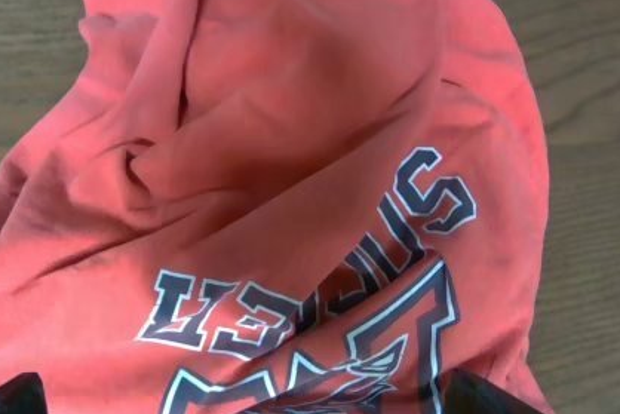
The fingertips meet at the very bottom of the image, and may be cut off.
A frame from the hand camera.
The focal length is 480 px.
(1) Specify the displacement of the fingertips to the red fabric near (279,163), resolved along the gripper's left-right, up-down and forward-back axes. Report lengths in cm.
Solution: 1.7 right, then 1.0 up, then 13.7 forward
